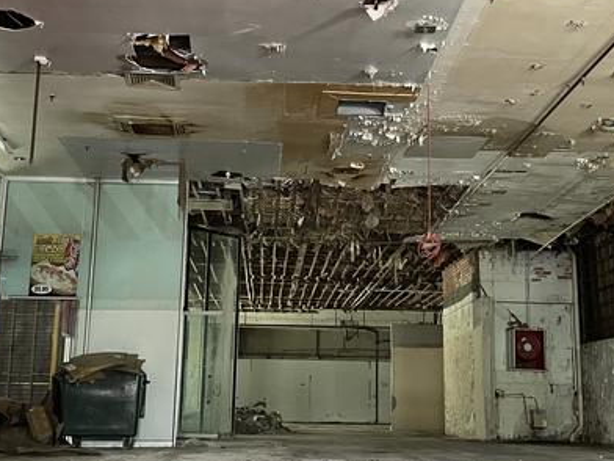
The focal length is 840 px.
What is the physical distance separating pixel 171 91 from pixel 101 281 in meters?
3.70

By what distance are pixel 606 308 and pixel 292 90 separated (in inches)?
315

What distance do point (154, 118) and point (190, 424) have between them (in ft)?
17.6

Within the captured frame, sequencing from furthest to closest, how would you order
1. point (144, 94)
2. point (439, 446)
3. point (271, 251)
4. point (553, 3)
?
point (271, 251) → point (439, 446) → point (144, 94) → point (553, 3)

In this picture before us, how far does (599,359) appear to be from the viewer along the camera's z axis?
13.0 meters

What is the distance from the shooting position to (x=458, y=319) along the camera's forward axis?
1588 cm

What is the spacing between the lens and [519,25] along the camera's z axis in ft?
18.5

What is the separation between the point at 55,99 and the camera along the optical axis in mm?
7411

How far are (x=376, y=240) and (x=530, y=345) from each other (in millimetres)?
2980

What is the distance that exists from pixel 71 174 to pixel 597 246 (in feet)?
26.9

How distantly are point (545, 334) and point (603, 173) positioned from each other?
195 inches

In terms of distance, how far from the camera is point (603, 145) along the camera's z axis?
8350 millimetres

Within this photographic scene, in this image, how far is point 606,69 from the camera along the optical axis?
643 centimetres

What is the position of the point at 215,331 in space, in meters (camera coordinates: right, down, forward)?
(-1.32, 1.46, 12.25)

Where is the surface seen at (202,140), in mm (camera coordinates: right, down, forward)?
(-1059, -917, 8525)

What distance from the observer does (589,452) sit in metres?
10.3

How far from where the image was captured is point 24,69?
6418mm

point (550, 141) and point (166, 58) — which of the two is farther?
point (550, 141)

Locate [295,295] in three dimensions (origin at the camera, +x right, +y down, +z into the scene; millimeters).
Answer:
(-321, 1781, 23244)

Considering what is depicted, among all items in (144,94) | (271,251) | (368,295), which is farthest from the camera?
(368,295)

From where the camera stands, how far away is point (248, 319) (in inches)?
1079

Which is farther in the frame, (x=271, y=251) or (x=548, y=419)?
(x=271, y=251)

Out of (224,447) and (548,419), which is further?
(548,419)
